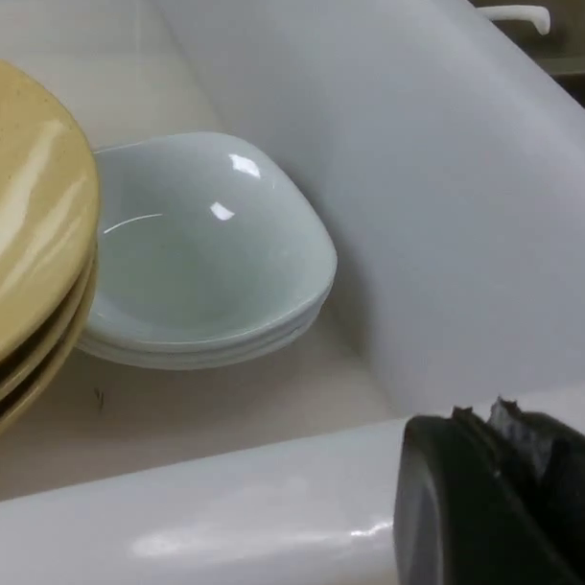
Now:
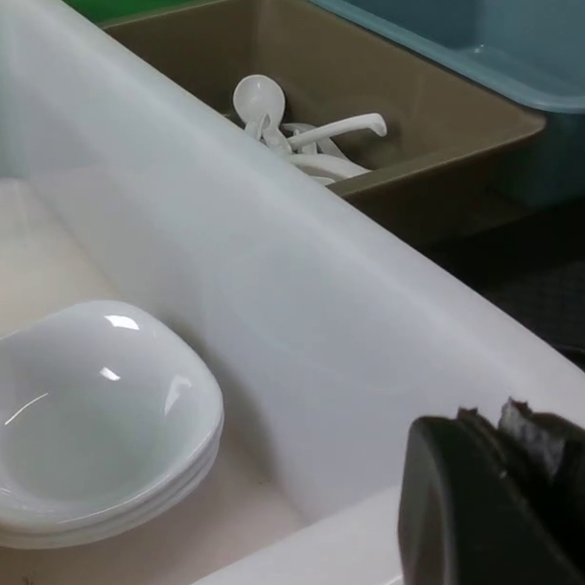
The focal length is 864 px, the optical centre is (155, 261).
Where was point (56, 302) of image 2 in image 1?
[161, 129]
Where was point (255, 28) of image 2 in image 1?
out of view
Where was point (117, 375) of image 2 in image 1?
[228, 214]
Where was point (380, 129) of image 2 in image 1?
[542, 26]
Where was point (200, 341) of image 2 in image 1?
[317, 200]
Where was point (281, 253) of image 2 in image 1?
[458, 119]
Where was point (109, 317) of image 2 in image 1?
[229, 153]
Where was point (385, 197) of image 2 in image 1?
hidden
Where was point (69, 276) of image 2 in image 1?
[178, 106]
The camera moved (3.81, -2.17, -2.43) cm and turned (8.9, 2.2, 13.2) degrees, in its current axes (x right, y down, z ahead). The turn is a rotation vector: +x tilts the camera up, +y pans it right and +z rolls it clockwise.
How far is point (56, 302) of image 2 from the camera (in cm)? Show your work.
Same point in image 1: (161, 129)
Lens distortion: small
Corrected for the turn = (161, 129) rotated by (-8.9, -2.2, -13.2) degrees = (113, 269)
Disparity in x = 113 - 56 = 57 px
Pixels from centre = 113 - 155 = -42 px
Depth = (focal length * move right - pixels from centre * move ahead) / disparity = (864 * 3.81 - (-42) * (-2.43)) / 57 = (3291.84 - 102.06) / 57 = 3189.78 / 57 = 56.0 cm
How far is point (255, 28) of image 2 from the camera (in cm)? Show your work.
Same point in image 1: out of view, so can't triangulate
Estimated depth ≈ 73.2 cm
